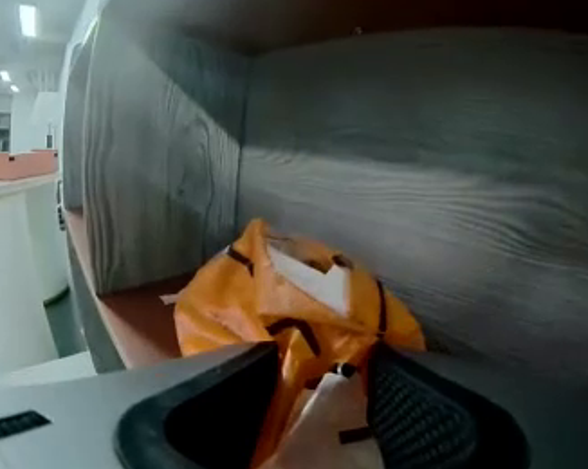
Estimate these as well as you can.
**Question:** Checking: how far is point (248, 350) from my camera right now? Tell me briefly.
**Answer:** In camera coordinates, point (248, 350) has a depth of 9.9 cm.

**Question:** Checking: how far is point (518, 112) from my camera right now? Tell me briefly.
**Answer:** In camera coordinates, point (518, 112) has a depth of 10.1 cm.

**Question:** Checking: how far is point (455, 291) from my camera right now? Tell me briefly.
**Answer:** In camera coordinates, point (455, 291) has a depth of 14.1 cm.

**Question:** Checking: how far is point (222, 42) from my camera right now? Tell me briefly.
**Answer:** In camera coordinates, point (222, 42) has a depth of 19.3 cm.

